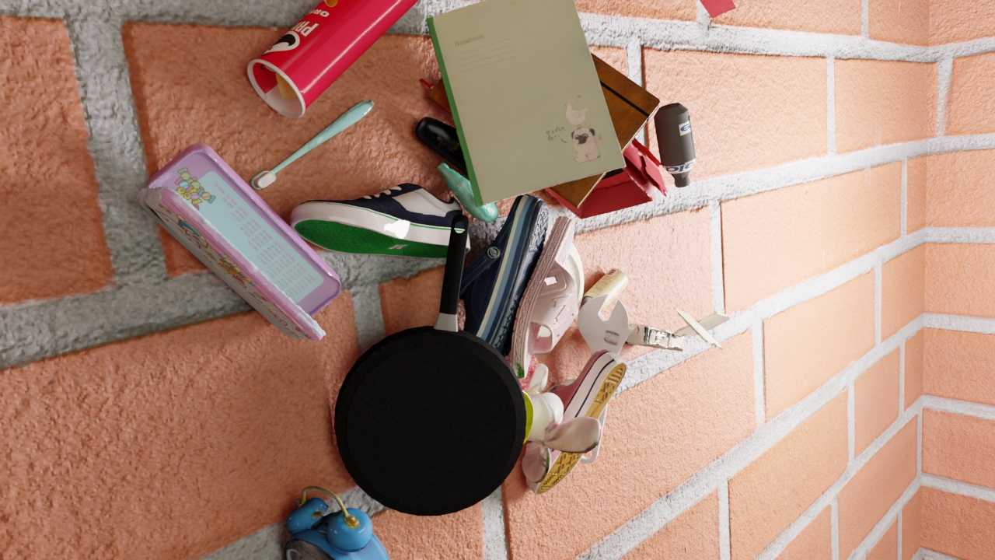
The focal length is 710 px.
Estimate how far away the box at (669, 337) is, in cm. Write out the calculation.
Edge pixels: (629, 334), (728, 319)
Physical size parallel to the image plane ~ 15.8 cm
Size in pixels = sqrt((728 - 629)**2 + (334 - 319)**2) = 100 px
Distance = focal length * physical size / size in pixels = 710 * 15.8 / 100 = 112.2 cm
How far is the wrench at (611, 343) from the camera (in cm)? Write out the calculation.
Edge pixels: (586, 297), (592, 462)
Physical size parallel to the image plane ~ 25.7 cm
Size in pixels = sqrt((592 - 586)**2 + (462 - 297)**2) = 165 px
Distance = focal length * physical size / size in pixels = 710 * 25.7 / 165 = 110.6 cm
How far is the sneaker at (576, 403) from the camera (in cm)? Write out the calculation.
Edge pixels: (602, 350), (540, 493)
Physical size parallel to the image plane ~ 23.0 cm
Size in pixels = sqrt((602 - 540)**2 + (493 - 350)**2) = 156 px
Distance = focal length * physical size / size in pixels = 710 * 23.0 / 156 = 104.7 cm
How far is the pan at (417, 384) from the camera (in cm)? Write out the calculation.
Edge pixels: (457, 215), (455, 511)
Physical size parallel to the image plane ~ 34.2 cm
Size in pixels = sqrt((457 - 455)**2 + (511 - 215)**2) = 296 px
Distance = focal length * physical size / size in pixels = 710 * 34.2 / 296 = 82.0 cm
